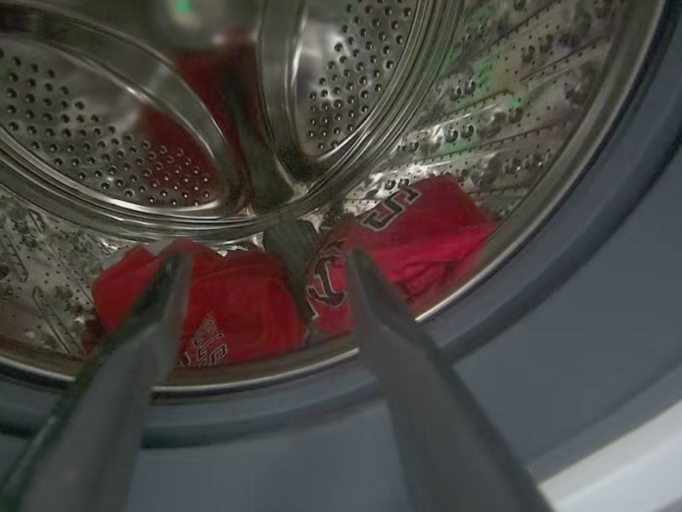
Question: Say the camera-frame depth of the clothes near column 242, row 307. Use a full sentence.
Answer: The camera depth at the clothes near column 242, row 307 is 323 mm.

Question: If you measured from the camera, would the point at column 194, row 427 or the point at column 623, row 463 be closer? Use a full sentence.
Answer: Depth-wise, of the point at column 194, row 427 and the point at column 623, row 463, the nearer is the point at column 194, row 427.

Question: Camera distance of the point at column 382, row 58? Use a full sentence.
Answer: The range from the camera to the point at column 382, row 58 is 430 mm.

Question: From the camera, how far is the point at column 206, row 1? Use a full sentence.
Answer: Along the camera's viewing axis, the point at column 206, row 1 is 365 mm out.

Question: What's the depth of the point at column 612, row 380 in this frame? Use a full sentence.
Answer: Measured from the camera, the point at column 612, row 380 is 162 mm away.

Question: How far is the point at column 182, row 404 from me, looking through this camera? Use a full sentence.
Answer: The depth of the point at column 182, row 404 is 196 mm.

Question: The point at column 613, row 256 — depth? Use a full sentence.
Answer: The distance between the lens and the point at column 613, row 256 is 175 mm.

